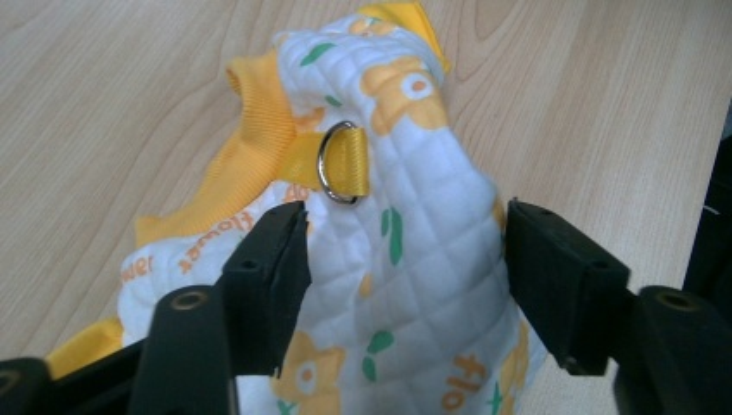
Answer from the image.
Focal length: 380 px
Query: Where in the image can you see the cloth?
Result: (406, 234)
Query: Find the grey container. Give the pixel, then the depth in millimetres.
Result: No grey container in view
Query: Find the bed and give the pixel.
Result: Bed not found
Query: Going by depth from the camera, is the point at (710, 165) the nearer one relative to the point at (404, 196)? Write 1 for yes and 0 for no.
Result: 0
